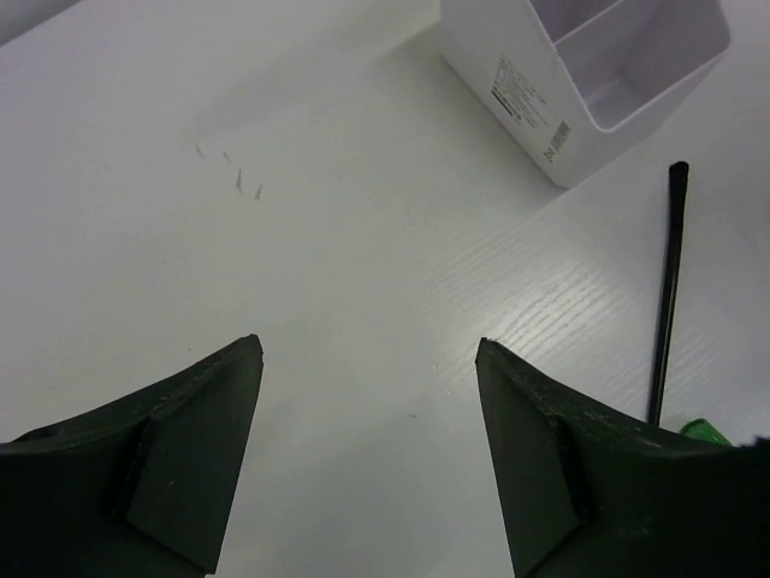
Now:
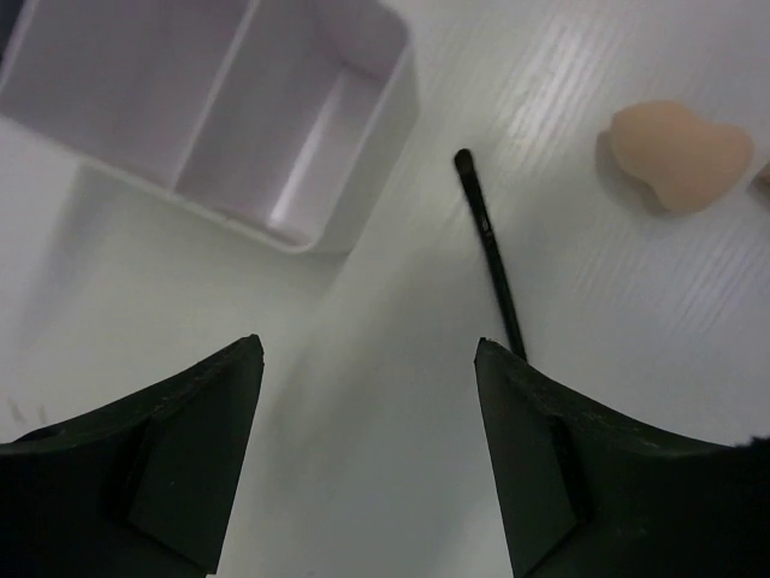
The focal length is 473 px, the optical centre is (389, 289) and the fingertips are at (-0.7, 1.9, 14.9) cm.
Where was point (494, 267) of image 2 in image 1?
[671, 256]
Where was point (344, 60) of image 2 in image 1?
[623, 72]
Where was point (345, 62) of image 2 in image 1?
[623, 73]
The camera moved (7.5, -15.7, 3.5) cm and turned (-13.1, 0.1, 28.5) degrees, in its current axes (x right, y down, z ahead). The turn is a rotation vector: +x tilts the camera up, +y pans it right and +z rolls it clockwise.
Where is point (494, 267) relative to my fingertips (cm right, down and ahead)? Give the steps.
Same point in image 1: (671, 256)
Lens distortion: small
Without the rotation = (671, 256) rotated by (13.1, -0.1, -28.5) degrees = (610, 4)
Parallax in y = 4 - 267 = -263 px
Pixels from centre = 4 - 289 = -285 px
Depth = (focal length * move down - pixels from centre * move ahead) / parallax = (473 * (-15.7) - (-285) * 3.5) / (-263) = (-7426.1 - (-997.5)) / (-263) = -6428.6 / (-263) = 24.4 cm
Right of the camera = (x - centre x) * depth / focal length = (494 - 389) * 24.4 / 473 = 5.4 cm
Down from the camera = (y - centre y) * depth / focal length = (267 - 289) * 24.4 / 473 = -1.1 cm
From the fingertips = (right, down, depth) - fingertips = (5.4, -1.1, 24.4) - (-0.7, 1.9, 14.9) = (6.1, -3.0, 9.5) cm
Between the fingers? no
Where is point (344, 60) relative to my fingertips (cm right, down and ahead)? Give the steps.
Same point in image 1: (623, 72)
Lens distortion: small
Without the rotation = (623, 72) rotated by (13.1, -0.1, -28.5) degrees = (479, -181)
Parallax in y = -181 - 60 = -241 px
Pixels from centre = -181 - 289 = -470 px
Depth = (focal length * move down - pixels from centre * move ahead) / parallax = (473 * (-15.7) - (-470) * 3.5) / (-241) = (-7426.1 - (-1645)) / (-241) = -5781.1 / (-241) = 24.0 cm
Right of the camera = (x - centre x) * depth / focal length = (344 - 389) * 24.0 / 473 = -2.3 cm
Down from the camera = (y - centre y) * depth / focal length = (60 - 289) * 24.0 / 473 = -11.6 cm
From the fingertips = (right, down, depth) - fingertips = (-2.3, -11.6, 24.0) - (-0.7, 1.9, 14.9) = (-1.6, -13.5, 9.1) cm
Between the fingers? no
